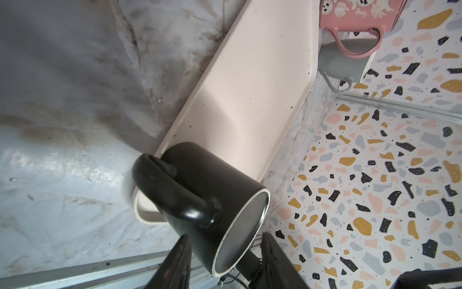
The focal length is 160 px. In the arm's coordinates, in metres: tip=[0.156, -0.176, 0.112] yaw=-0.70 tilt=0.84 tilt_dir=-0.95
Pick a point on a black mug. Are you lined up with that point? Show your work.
Black mug: at (212, 202)
Spot straight below the gripper: (205, 223)
Gap right in the picture ≈ 0.013 m
Gap up in the picture ≈ 0.002 m
Picture right, in the arm's axes = (cos(yaw), sin(yaw)) = (cos(-0.70), sin(-0.70)) = (0.765, -0.644)
Picture up, in the arm's axes = (-sin(yaw), cos(yaw)) = (0.644, 0.765)
Move = gap right · picture right + gap up · picture up = 0.013 · (0.765, -0.644) + 0.002 · (0.644, 0.765) = (0.011, -0.007) m
Goal = tip + move = (0.156, -0.176) + (0.011, -0.007) = (0.167, -0.183) m
Length of the move = √(0.011² + (-0.007)²) = 0.013 m
Lined up (within 0.02 m)? 0.013 < 0.02, so yes
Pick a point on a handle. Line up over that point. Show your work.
Handle: at (153, 174)
Spot straight below the gripper: (205, 223)
Gap right in the picture ≈ -0.012 m
Gap up in the picture ≈ 0.029 m
Picture right, in the arm's axes = (cos(yaw), sin(yaw)) = (cos(-0.70), sin(-0.70)) = (0.765, -0.644)
Picture up, in the arm's axes = (-sin(yaw), cos(yaw)) = (0.644, 0.765)
Move = gap right · picture right + gap up · picture up = -0.012 · (0.765, -0.644) + 0.029 · (0.644, 0.765) = (0.009, 0.030) m
Goal = tip + move = (0.156, -0.176) + (0.009, 0.030) = (0.165, -0.146) m
Length of the move = √(0.009² + 0.030²) = 0.031 m
Lined up already (within 0.02 m)? 0.031 ≥ 0.02, so no
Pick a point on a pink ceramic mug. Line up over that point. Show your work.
Pink ceramic mug: at (371, 16)
Spot straight below the gripper: (205, 223)
Gap right in the picture ≈ 0.373 m
Gap up in the picture ≈ 0.104 m
Picture right, in the arm's axes = (cos(yaw), sin(yaw)) = (cos(-0.70), sin(-0.70)) = (0.765, -0.644)
Picture up, in the arm's axes = (-sin(yaw), cos(yaw)) = (0.644, 0.765)
Move = gap right · picture right + gap up · picture up = 0.373 · (0.765, -0.644) + 0.104 · (0.644, 0.765) = (0.352, -0.161) m
Goal = tip + move = (0.156, -0.176) + (0.352, -0.161) = (0.508, -0.337) m
Length of the move = √(0.352² + (-0.161)²) = 0.387 m
Lined up already (within 0.02 m)? 0.387 ≥ 0.02, so no
